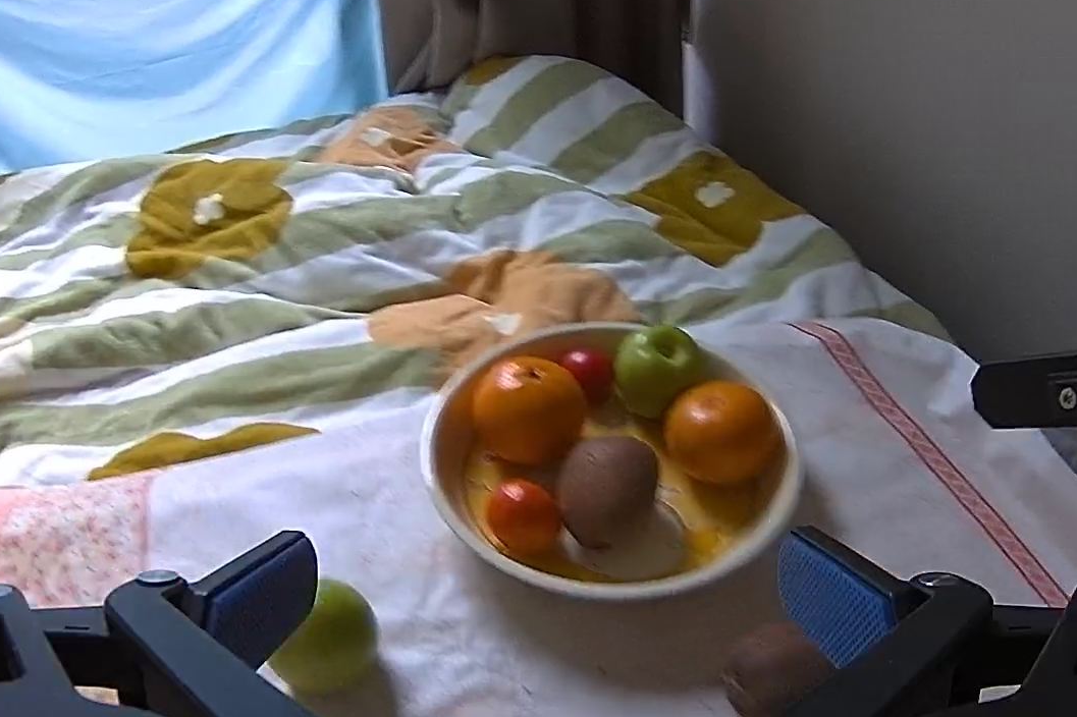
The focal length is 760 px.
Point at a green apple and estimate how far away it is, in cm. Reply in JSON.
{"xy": [657, 363], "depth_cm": 42.0}
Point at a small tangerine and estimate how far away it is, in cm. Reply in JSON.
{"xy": [522, 514], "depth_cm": 35.3}
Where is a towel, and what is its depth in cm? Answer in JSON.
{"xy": [883, 432], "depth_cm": 44.1}
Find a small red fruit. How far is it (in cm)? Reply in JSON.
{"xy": [588, 372], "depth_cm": 45.0}
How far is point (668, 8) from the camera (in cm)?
137.7
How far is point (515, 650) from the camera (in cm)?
33.8
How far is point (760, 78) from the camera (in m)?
1.275
